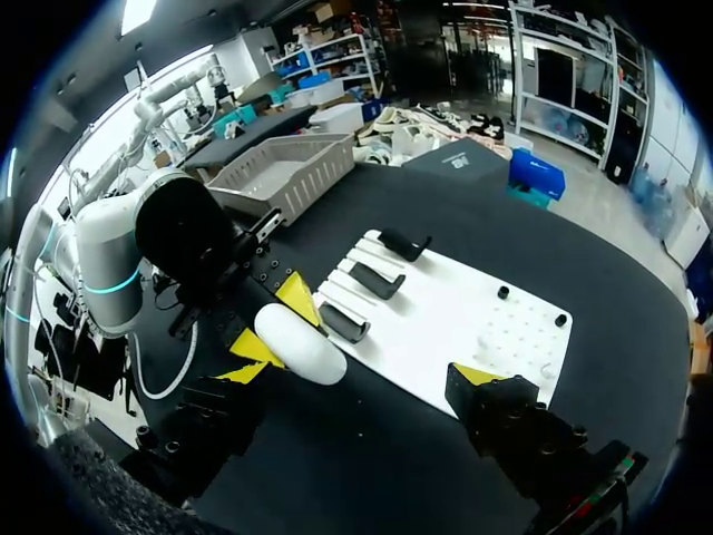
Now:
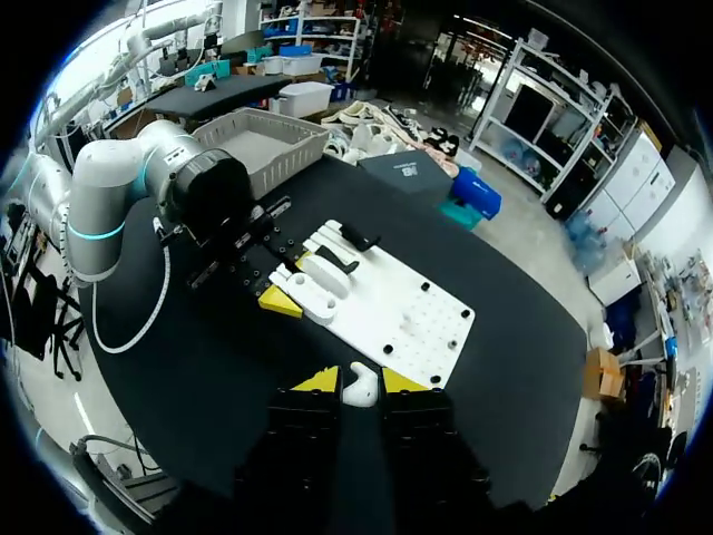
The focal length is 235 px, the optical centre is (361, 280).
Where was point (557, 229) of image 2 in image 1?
[622, 195]
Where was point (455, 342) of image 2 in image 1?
[550, 365]
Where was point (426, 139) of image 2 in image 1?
[469, 129]
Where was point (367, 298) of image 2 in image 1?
[424, 320]
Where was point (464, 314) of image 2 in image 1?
[558, 322]
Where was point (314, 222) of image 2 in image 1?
[353, 237]
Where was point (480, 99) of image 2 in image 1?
[508, 81]
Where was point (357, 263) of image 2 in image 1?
[403, 277]
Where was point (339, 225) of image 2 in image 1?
[378, 234]
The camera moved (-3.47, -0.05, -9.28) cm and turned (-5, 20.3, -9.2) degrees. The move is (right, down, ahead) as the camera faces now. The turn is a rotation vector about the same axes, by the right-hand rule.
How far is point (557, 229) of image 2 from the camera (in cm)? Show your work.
Match in image 1: (622, 195)
Lens distortion: too large to triangulate
Depth ≈ 204.2 cm
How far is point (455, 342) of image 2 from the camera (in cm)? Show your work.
Match in image 1: (550, 365)
Lens distortion: too large to triangulate
Depth ≈ 31.8 cm
